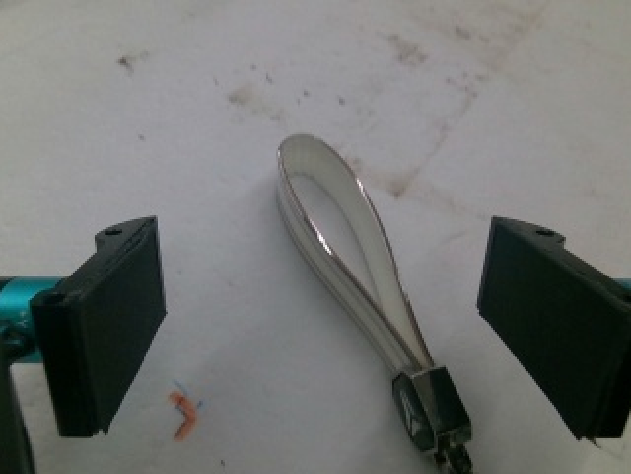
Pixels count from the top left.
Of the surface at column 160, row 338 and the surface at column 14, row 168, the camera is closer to the surface at column 160, row 338.
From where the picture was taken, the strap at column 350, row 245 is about 127 millimeters away.
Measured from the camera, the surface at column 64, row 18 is 183 millimeters away.
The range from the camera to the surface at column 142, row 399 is 103 millimeters.
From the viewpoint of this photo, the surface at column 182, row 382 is 106 millimeters away.
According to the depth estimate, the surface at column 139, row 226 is 92 millimeters from the camera.
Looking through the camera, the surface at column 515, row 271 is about 92 millimeters away.
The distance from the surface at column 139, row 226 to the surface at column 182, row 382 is 42 millimeters.
